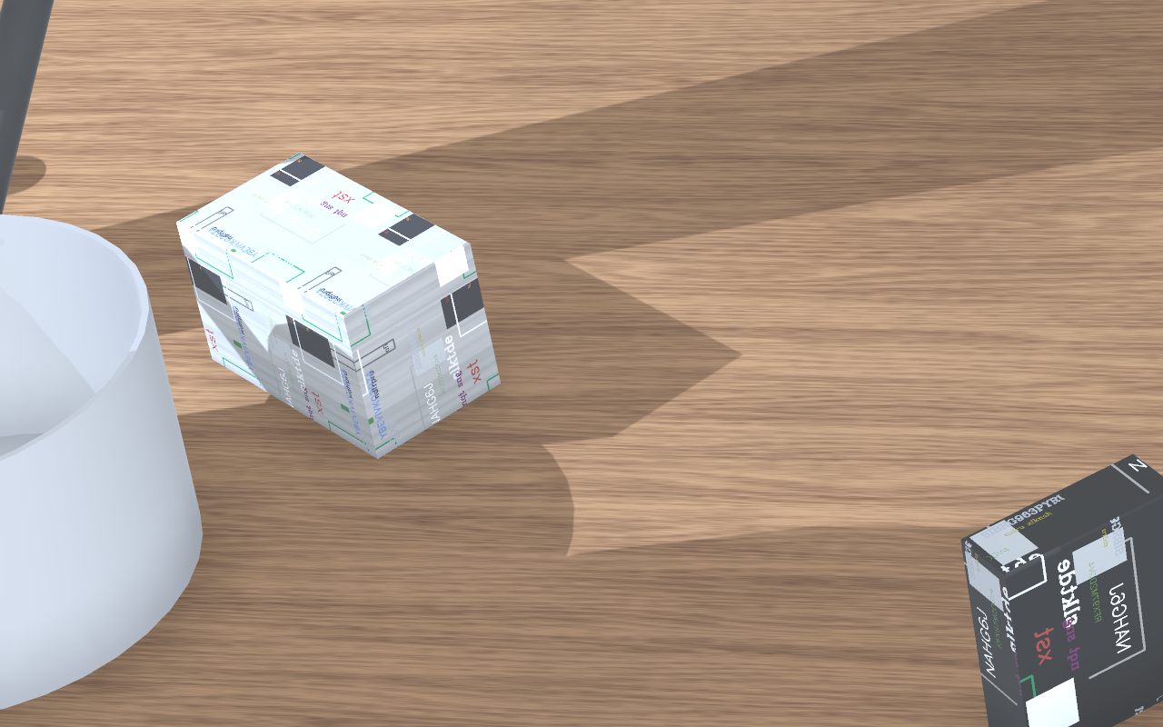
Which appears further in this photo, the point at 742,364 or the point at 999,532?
the point at 742,364

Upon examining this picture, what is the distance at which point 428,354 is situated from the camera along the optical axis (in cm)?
186.9

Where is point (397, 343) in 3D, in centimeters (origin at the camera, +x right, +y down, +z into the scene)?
(-7.8, -0.8, 185.5)

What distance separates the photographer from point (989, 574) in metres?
1.597

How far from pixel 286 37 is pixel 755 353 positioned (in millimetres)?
400

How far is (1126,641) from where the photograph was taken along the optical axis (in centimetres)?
163.1

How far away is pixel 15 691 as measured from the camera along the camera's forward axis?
1.770 metres

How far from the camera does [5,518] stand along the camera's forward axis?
5.664 feet

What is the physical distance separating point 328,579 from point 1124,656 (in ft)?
1.155

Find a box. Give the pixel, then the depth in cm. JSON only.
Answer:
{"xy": [340, 303], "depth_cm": 183.8}

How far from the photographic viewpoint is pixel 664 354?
1900 mm

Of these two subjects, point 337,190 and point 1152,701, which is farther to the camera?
point 337,190

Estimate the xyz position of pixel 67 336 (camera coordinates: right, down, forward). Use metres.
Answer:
(-0.220, -0.011, 1.886)

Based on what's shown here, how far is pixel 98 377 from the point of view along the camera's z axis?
1890 mm

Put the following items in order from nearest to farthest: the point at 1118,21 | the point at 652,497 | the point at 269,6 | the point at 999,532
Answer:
the point at 999,532, the point at 652,497, the point at 1118,21, the point at 269,6

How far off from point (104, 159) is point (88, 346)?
0.826 ft

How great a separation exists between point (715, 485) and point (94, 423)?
261mm

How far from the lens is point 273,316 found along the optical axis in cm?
188.3
